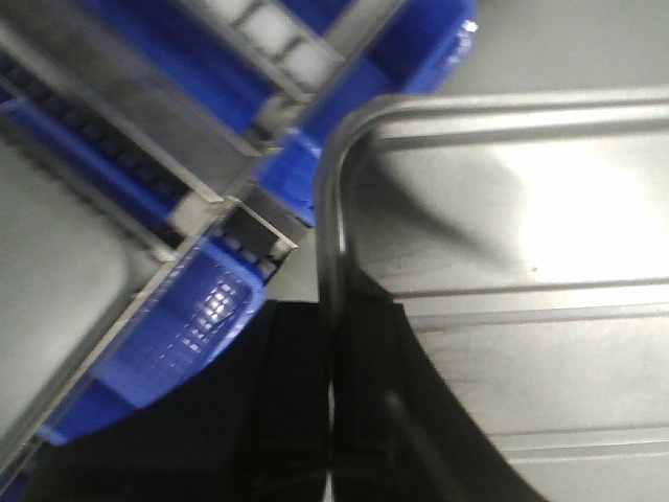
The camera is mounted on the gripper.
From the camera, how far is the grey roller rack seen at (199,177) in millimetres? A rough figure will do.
326 mm.
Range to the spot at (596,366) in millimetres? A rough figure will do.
140 mm.
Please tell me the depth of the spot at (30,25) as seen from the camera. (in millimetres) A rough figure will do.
319 mm.
